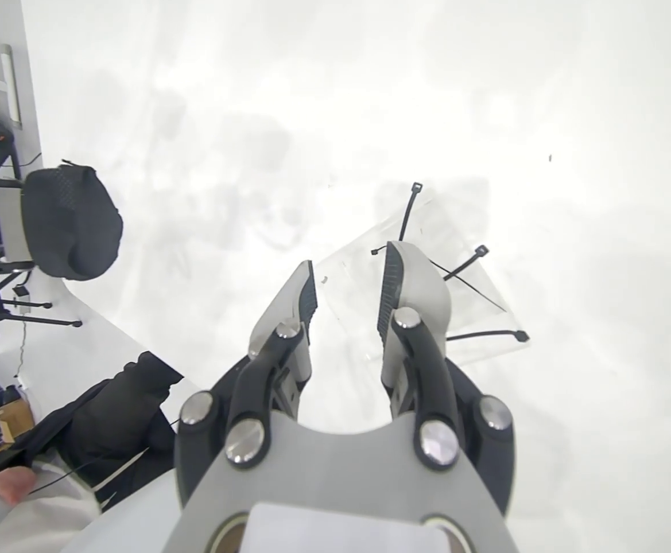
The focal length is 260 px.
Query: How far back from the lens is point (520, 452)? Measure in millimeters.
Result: It's roughly 180 mm from the lens.
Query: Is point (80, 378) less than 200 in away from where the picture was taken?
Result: yes
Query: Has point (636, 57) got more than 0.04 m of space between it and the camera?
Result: yes
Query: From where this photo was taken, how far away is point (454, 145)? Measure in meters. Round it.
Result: Around 0.15 m.
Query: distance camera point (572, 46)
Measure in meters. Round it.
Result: I'd estimate 0.12 m.
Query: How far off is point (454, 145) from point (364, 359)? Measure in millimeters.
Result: approx 173 mm
